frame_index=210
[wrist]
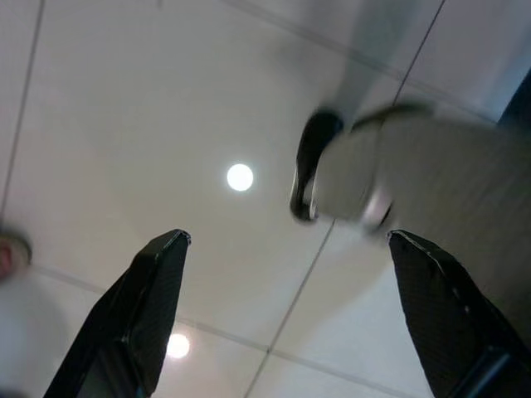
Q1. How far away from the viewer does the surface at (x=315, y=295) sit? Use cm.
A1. Approx. 62.4 cm.

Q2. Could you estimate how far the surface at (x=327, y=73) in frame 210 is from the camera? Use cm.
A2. Approx. 52.6 cm.

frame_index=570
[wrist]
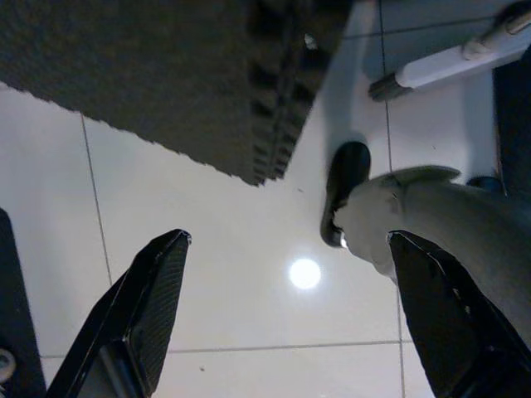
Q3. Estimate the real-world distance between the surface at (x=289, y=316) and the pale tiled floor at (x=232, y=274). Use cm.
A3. Approx. 13.4 cm.

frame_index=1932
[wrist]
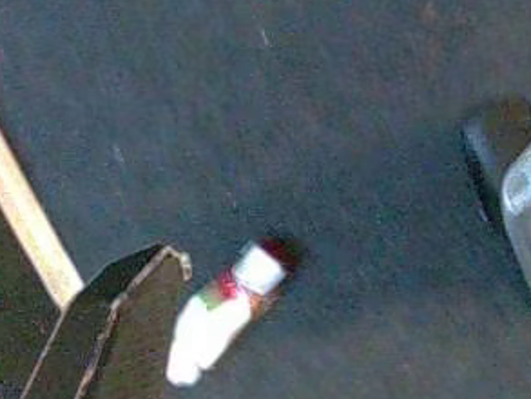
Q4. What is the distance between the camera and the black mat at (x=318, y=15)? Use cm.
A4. Approx. 62.9 cm.

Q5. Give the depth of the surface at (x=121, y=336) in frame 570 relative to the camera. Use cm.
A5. Approx. 6.8 cm.

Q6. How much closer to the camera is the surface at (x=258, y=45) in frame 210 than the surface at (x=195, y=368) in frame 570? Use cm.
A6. 16.5 cm.

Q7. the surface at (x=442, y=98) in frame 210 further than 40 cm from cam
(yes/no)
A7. Yes.

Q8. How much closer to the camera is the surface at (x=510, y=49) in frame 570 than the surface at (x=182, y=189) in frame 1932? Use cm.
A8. 20.2 cm.

